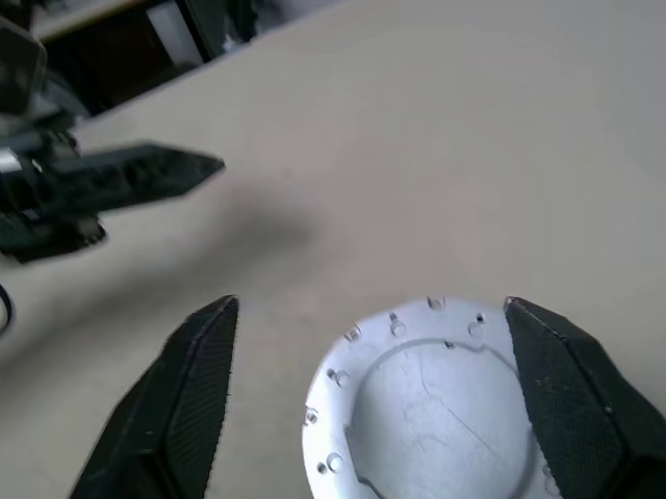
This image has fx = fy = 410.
Operator: Is the lid @ (431, 400) at less than 90 millimeters from the camera? Reply YES or NO.
Robot: NO
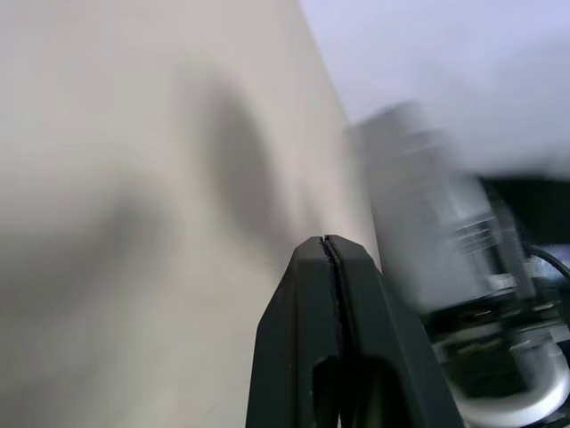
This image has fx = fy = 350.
Operator: Is pixel (204, 79) at less than 90 millimeters from the camera? Reply YES or NO.
Robot: NO
